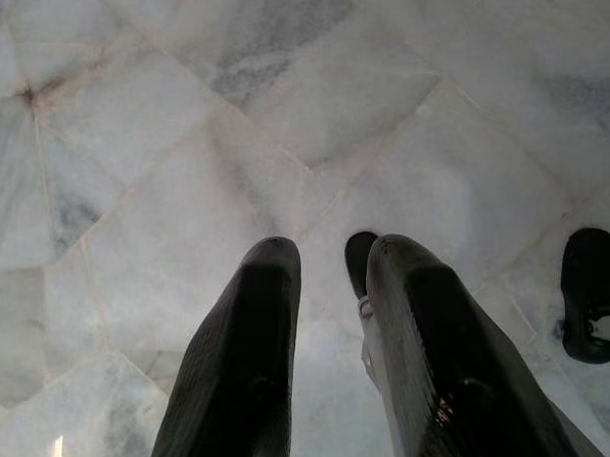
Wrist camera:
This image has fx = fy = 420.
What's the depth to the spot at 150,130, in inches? 28
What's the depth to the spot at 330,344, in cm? 68
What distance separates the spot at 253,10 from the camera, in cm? 68
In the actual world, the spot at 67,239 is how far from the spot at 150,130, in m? 0.25
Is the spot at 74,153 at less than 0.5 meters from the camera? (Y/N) N
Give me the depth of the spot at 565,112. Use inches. 25
